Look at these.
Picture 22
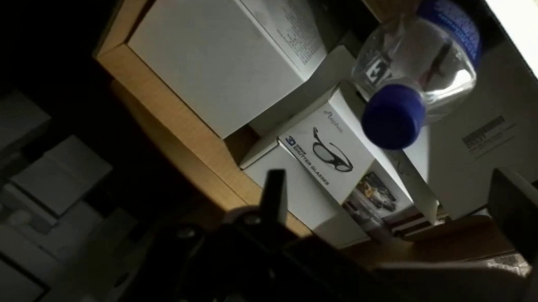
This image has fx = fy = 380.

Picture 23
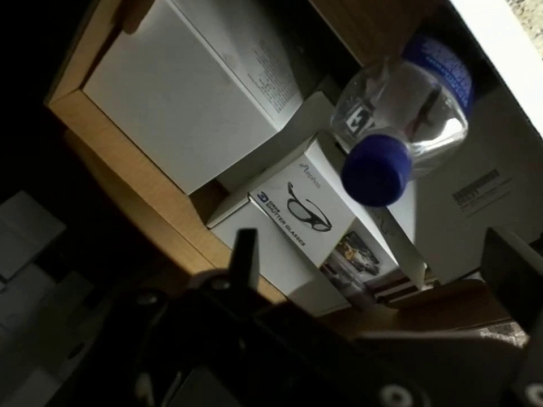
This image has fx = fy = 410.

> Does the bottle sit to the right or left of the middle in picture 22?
right
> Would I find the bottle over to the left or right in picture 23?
right
